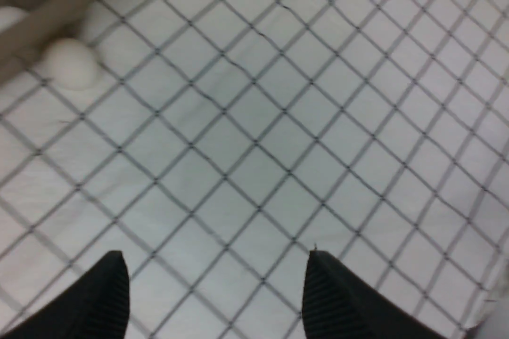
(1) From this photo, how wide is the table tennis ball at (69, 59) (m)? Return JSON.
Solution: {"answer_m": 0.041}
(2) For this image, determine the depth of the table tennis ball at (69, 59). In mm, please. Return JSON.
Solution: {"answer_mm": 353}
